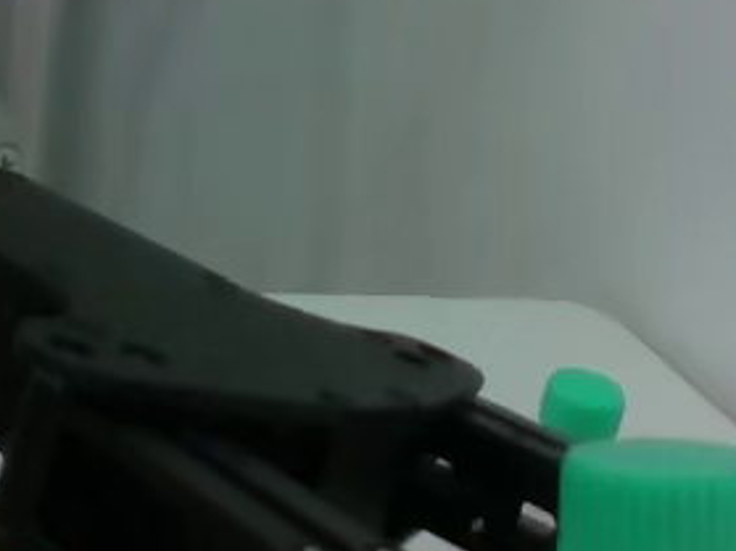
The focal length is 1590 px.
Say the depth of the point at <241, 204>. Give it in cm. 114.0 cm
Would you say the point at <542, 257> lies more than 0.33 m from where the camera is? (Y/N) Y
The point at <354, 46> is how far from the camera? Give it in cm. 98.5 cm
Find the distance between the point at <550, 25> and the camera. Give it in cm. 80.1 cm
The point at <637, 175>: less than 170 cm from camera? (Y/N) Y
